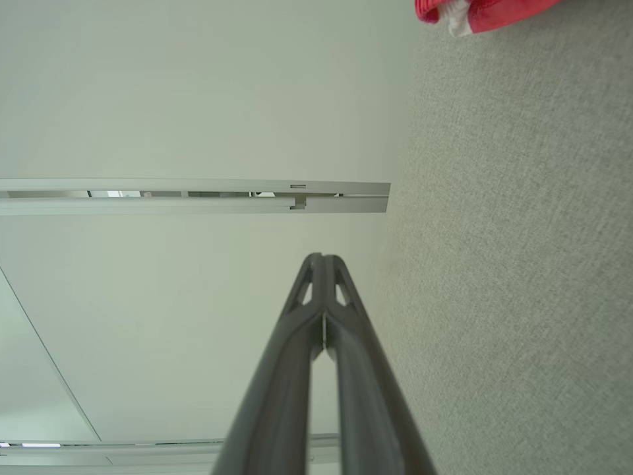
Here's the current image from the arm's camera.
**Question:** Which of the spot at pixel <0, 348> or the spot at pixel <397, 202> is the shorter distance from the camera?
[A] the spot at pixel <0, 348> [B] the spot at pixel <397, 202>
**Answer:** B

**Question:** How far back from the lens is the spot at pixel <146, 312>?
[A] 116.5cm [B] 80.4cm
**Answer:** B

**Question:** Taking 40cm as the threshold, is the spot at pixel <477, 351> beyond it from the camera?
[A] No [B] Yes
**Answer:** A

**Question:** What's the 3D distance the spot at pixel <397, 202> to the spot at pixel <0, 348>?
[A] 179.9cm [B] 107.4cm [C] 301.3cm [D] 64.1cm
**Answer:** B

